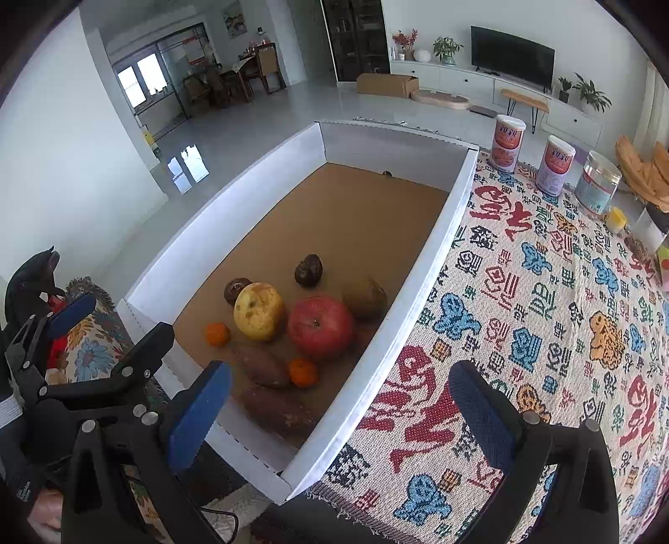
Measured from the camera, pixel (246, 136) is 2.10 m away.
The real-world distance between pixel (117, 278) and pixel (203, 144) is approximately 1.84 m.
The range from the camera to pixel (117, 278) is 1.30 m.
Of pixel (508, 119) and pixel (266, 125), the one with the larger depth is pixel (266, 125).
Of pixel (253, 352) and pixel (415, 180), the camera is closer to pixel (253, 352).
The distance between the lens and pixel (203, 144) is 2.29 m.
